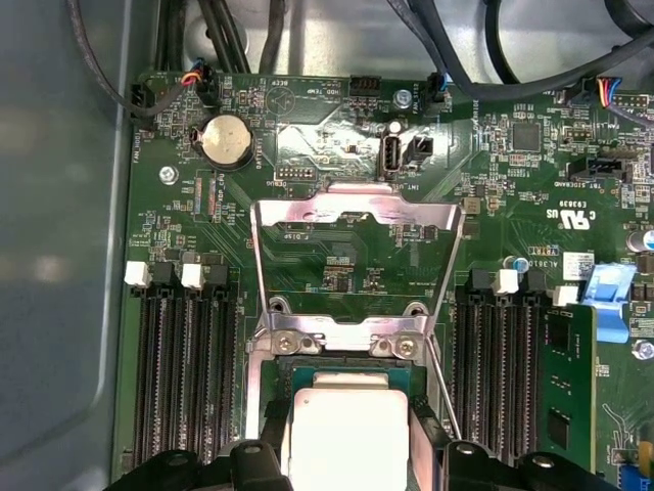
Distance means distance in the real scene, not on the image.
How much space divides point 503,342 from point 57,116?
6.83 inches

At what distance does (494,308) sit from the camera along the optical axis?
15.8 cm

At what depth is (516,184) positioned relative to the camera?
16.6cm

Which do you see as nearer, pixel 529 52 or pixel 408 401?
pixel 408 401

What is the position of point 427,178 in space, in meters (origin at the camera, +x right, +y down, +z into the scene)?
(0.042, -0.029, 0.166)

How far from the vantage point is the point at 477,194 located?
0.539ft

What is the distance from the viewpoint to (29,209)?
11.2 centimetres

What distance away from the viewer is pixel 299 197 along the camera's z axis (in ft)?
0.541

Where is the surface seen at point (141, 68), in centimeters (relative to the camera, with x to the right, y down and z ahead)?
(-7.8, -7.8, 17.2)

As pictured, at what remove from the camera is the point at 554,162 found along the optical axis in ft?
0.545

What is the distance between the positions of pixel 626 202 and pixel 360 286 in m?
0.116

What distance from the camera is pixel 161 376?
159 millimetres

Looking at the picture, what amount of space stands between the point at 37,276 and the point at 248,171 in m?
0.082

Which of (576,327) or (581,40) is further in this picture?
(581,40)

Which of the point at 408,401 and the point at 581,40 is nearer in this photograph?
the point at 408,401

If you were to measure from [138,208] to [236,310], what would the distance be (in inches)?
2.28

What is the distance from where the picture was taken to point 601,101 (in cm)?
15.1
